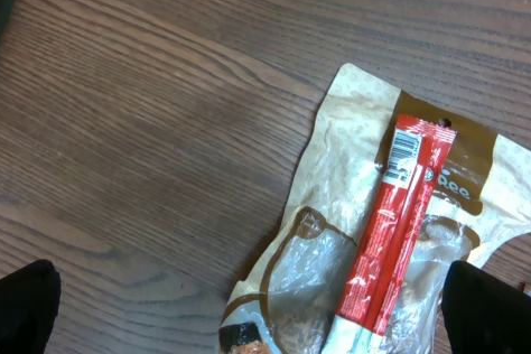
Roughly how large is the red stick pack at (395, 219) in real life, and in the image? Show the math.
Real size: about 12.3 cm
Edge pixels: (360, 324), (428, 122)
Size in the image = sqrt((428 - 360)^2 + (324 - 122)^2) = 213 px
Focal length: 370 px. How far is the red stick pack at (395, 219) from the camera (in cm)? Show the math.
Depth = focal length * real size / size in the image = 370 * 12.3 / 213 = 21.4 cm
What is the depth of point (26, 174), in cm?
26.4
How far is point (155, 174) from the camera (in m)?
0.258
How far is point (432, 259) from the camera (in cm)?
22.4
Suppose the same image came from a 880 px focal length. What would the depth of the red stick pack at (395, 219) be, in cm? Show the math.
Depth = focal length * real size / size in the image = 880 * 12.3 / 213 = 50.8 cm
